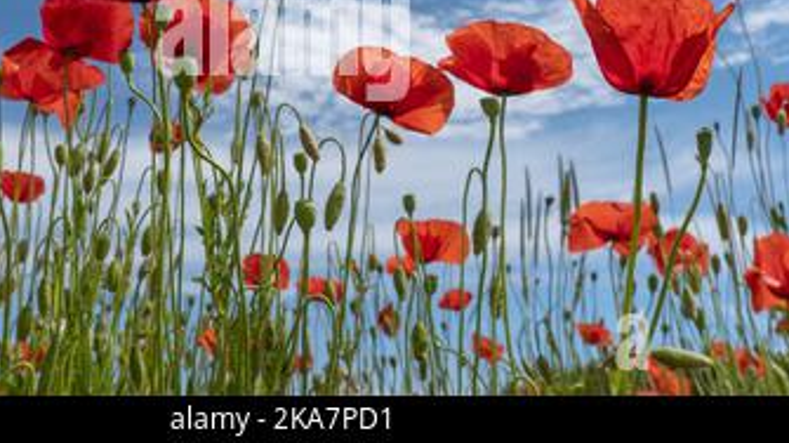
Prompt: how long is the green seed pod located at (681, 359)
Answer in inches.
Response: 1.0 inches

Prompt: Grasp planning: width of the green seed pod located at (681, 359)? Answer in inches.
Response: 0.3 inches

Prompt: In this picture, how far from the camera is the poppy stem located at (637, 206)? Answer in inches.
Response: 24.3 inches

